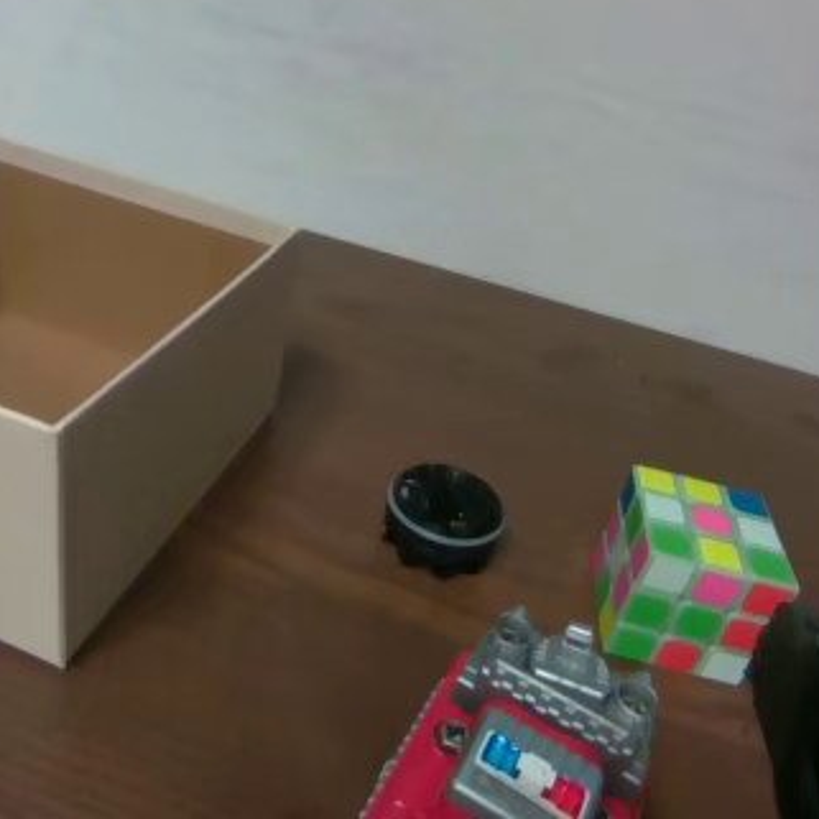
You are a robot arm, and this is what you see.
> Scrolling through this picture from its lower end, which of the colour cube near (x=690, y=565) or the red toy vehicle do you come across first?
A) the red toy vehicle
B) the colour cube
A
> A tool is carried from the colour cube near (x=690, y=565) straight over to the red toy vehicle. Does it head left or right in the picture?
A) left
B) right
A
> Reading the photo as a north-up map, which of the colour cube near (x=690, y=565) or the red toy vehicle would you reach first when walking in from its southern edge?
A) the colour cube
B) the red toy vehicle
B
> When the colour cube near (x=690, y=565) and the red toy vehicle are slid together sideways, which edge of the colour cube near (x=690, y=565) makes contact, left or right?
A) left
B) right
A
